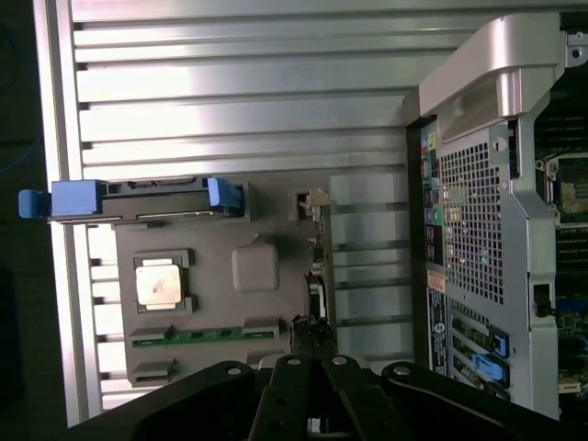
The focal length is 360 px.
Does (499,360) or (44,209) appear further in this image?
(499,360)

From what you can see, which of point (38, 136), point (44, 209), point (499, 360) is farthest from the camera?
point (38, 136)

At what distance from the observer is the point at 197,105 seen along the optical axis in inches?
14.51

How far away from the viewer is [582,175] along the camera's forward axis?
1.186 feet

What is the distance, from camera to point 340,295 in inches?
14.97

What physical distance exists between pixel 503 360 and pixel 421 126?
0.22 m

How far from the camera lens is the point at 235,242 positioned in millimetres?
367

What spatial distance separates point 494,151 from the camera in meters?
0.22

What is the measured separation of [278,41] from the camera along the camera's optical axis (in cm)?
36.9

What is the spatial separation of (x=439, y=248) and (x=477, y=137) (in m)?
0.11

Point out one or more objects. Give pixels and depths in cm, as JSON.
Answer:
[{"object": "gpu", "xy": [315, 266], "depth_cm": 30.5}, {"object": "green memory stick", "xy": [207, 334], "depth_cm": 35.6}]

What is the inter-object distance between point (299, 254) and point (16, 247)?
1289 mm

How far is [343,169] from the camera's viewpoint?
0.38 meters

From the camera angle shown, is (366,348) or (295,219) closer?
(295,219)

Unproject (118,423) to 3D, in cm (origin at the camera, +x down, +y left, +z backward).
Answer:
(4.2, 3.7, -7.6)

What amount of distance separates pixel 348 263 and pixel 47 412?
1.41m

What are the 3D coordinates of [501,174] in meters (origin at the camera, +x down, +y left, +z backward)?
(-0.033, -0.135, -0.232)

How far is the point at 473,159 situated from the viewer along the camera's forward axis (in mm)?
270
